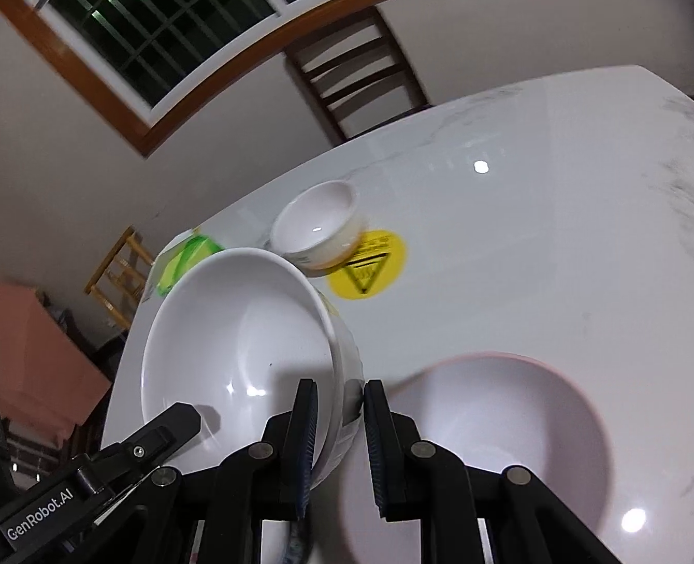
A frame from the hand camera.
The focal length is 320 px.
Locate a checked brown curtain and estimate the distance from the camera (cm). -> Checked brown curtain not found.
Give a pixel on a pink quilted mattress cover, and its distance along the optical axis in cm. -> Pink quilted mattress cover not visible.
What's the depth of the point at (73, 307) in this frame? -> 167.0 cm.
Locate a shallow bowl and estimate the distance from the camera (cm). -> (494, 448), 18.6 cm
